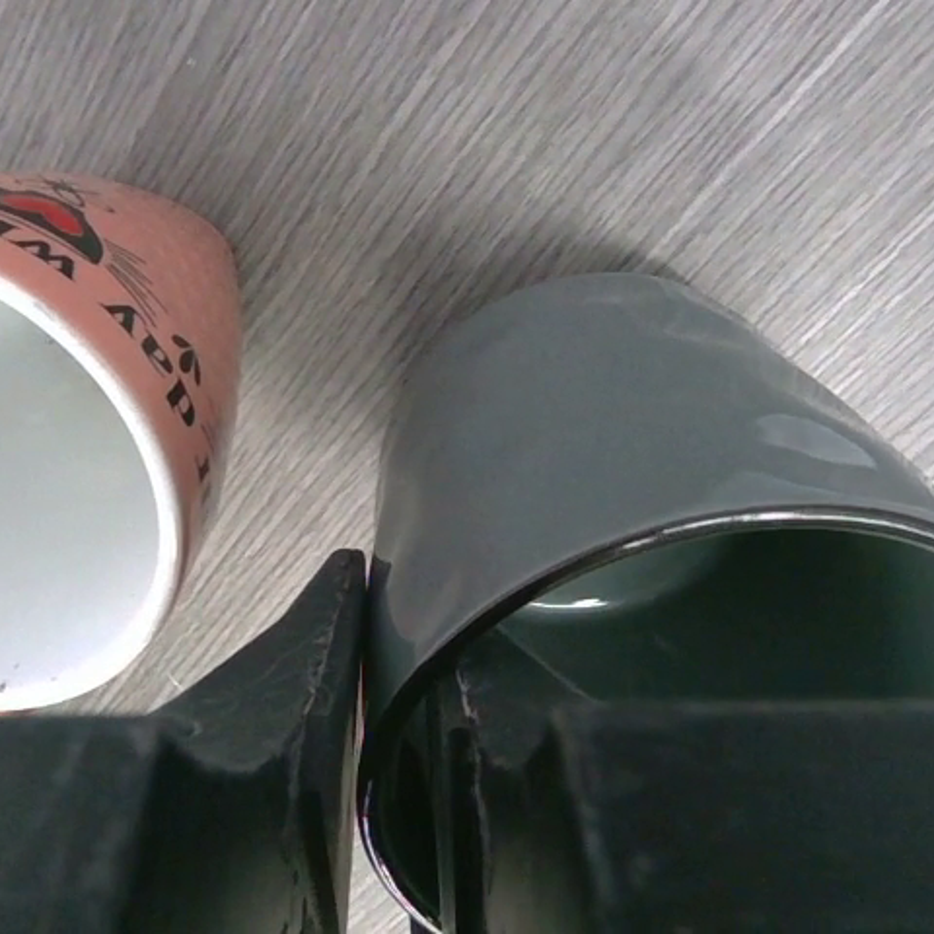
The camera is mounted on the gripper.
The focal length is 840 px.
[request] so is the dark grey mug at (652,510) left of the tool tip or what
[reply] No
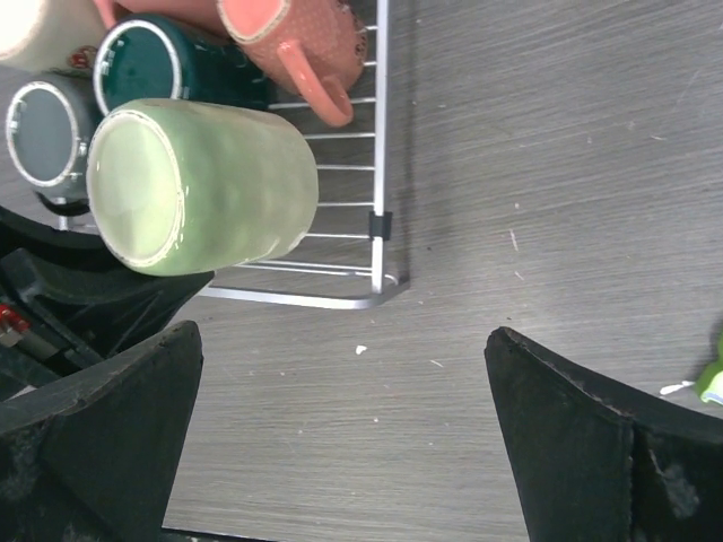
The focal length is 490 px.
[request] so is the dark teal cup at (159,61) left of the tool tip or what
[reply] Yes
